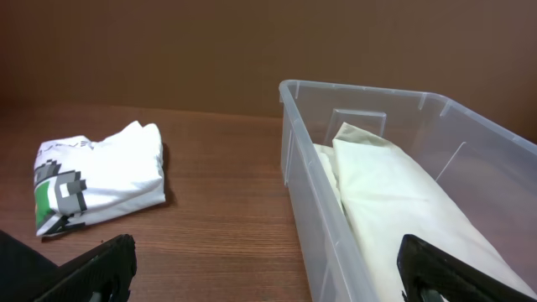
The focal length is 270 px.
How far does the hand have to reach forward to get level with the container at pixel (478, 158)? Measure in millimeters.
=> 241 mm
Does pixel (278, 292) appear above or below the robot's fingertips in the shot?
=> below
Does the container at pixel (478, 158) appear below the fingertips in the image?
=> no
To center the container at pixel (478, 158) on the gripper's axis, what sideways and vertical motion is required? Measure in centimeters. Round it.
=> right: 27 cm, down: 9 cm
